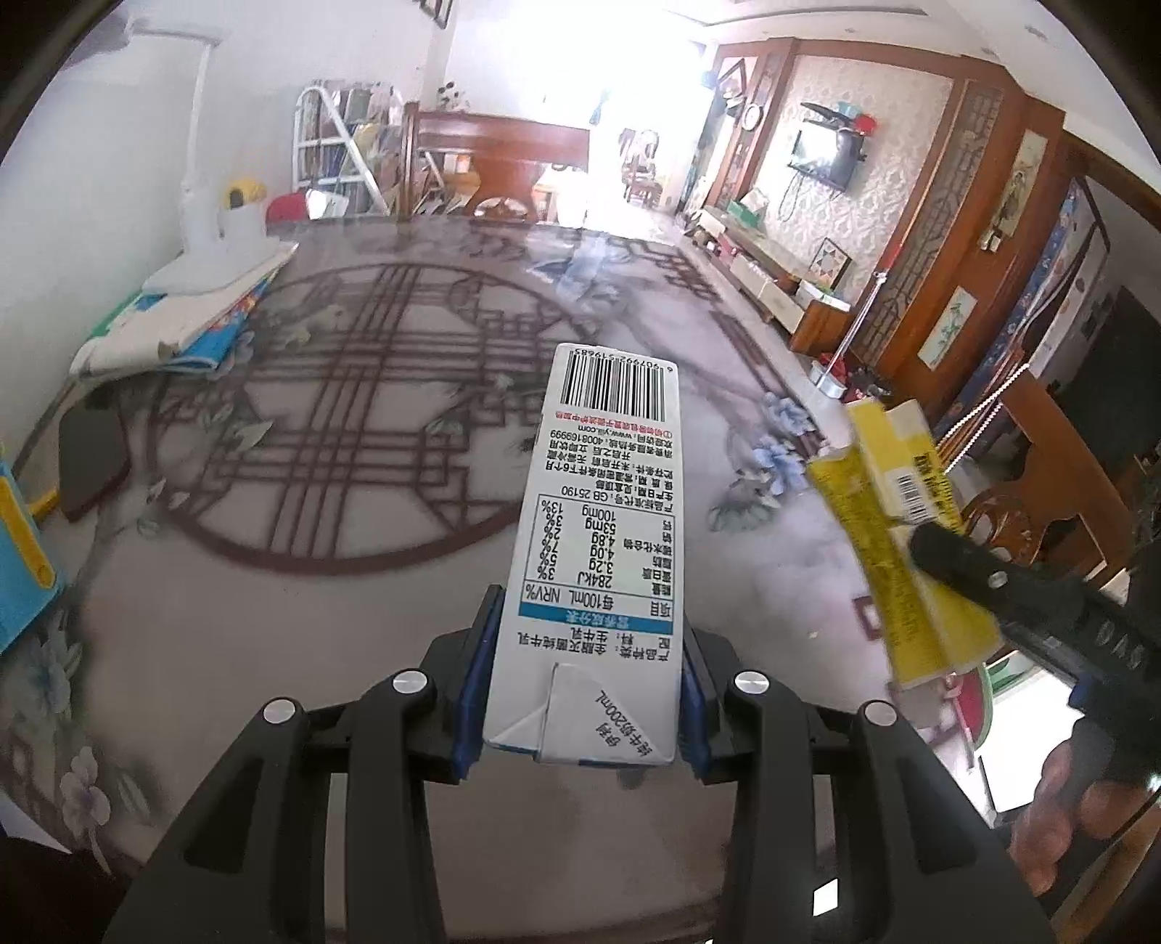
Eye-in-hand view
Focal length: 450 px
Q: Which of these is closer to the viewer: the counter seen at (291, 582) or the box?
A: box
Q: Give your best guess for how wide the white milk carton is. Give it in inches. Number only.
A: 1.5
